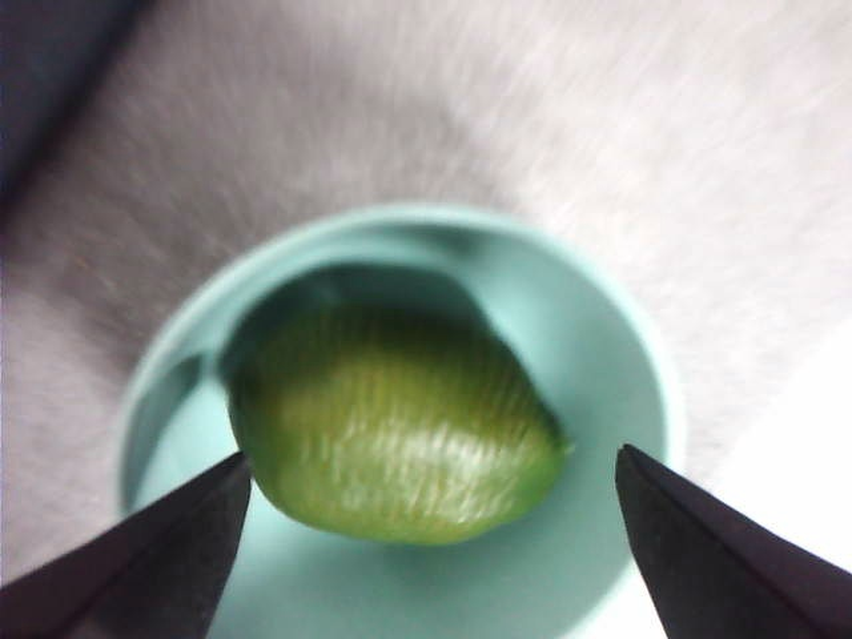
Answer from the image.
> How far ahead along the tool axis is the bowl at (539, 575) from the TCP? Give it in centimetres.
2.2 cm
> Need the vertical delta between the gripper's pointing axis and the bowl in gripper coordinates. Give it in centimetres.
Down: 4.9 cm
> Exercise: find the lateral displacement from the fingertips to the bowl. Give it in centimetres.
Right: 2.6 cm
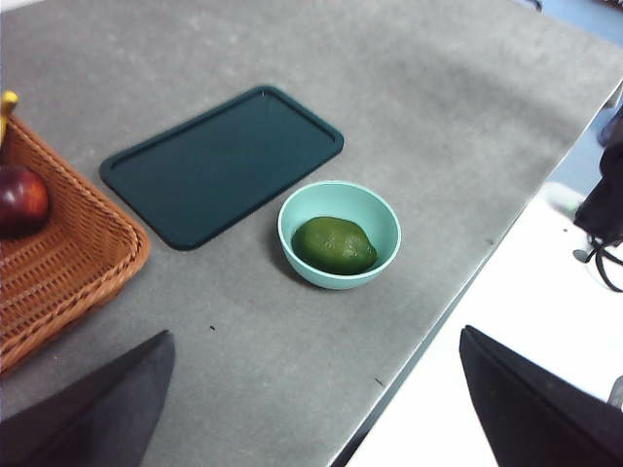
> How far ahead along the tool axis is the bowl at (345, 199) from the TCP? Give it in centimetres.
35.2 cm
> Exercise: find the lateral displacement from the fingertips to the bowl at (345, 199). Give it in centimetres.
Right: 2.7 cm
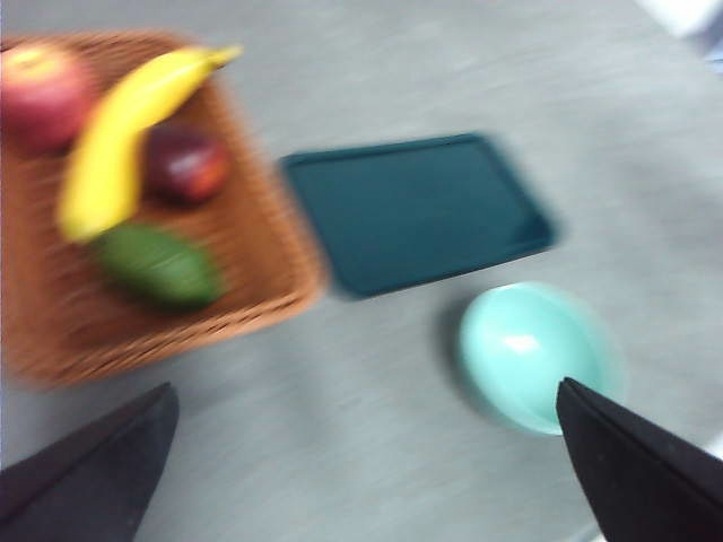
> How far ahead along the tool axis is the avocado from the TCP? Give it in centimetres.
21.1 cm
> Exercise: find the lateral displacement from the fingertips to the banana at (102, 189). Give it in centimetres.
Left: 19.2 cm
